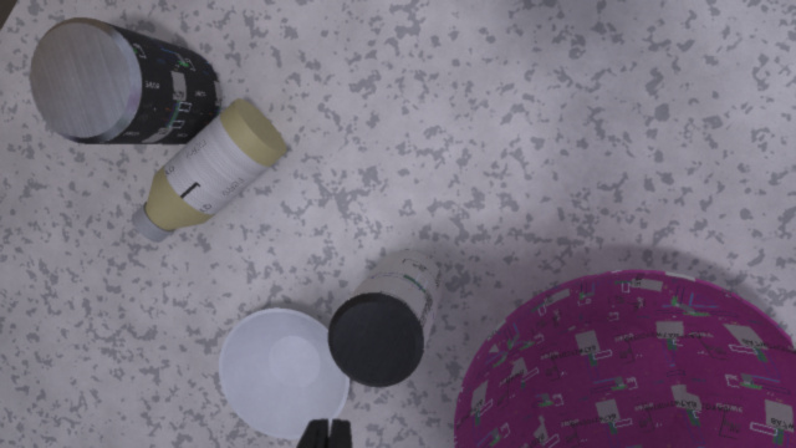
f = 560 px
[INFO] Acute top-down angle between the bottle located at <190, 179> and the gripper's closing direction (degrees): 40
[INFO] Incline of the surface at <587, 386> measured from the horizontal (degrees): 0
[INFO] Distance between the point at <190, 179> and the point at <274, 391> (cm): 18.1
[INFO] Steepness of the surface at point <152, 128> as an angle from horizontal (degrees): 90
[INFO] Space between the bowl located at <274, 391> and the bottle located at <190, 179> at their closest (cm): 7.7
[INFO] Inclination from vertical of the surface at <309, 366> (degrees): 90
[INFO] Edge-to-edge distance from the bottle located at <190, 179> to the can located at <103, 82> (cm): 0.4
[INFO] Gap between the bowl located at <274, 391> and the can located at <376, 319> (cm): 3.6
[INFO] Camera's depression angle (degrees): 78
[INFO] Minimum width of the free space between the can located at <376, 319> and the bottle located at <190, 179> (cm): 10.6
